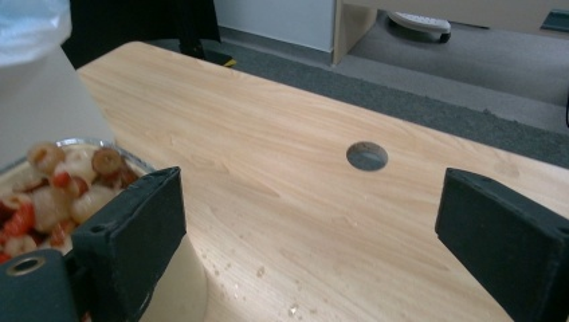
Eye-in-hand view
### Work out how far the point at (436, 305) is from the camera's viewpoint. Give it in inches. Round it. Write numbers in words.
ten inches

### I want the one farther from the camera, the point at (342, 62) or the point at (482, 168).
the point at (342, 62)

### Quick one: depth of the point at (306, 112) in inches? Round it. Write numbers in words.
sixteen inches

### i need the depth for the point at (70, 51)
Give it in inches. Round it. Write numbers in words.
fifty inches

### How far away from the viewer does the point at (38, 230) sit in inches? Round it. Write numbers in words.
six inches

